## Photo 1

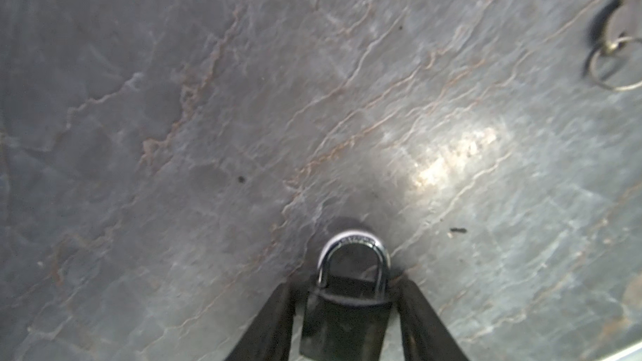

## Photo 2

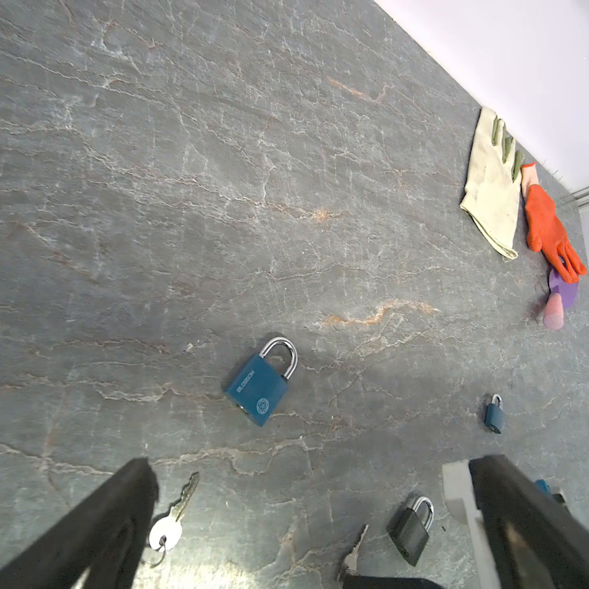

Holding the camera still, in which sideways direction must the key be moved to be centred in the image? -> right
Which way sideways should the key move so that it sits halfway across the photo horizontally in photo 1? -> left
